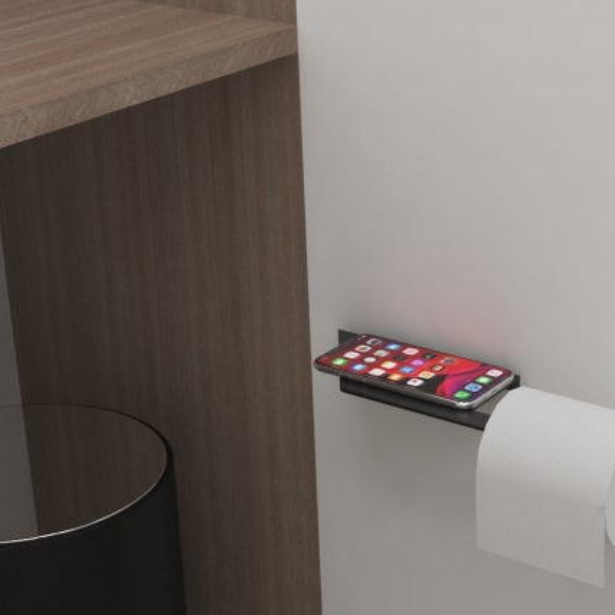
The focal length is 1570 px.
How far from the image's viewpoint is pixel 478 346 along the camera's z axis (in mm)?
1602

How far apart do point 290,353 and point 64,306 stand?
1.10ft

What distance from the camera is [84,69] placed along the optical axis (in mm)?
1439

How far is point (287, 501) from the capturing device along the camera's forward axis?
182 cm

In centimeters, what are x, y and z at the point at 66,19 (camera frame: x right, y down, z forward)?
(-24, -29, 164)

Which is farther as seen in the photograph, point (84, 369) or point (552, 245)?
point (84, 369)

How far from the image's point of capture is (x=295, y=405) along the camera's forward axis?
176 centimetres

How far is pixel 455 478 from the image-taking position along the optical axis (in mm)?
1661

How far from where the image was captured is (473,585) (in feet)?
5.55

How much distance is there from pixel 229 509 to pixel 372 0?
66 centimetres

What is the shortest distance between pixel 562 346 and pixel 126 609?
536mm

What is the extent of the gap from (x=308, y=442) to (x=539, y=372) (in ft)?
1.04

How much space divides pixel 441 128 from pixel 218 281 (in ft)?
1.15

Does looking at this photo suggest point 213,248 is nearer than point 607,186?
No

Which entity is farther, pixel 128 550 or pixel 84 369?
pixel 84 369

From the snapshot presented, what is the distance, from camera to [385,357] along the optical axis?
5.24 ft

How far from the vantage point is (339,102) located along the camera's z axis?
5.27 ft

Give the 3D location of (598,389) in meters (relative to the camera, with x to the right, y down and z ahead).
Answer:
(0.29, 0.08, 1.53)

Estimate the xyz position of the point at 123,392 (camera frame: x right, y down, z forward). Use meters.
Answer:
(-0.22, 0.10, 1.92)

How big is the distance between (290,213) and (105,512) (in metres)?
0.43

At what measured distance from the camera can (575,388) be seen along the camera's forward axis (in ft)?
5.06
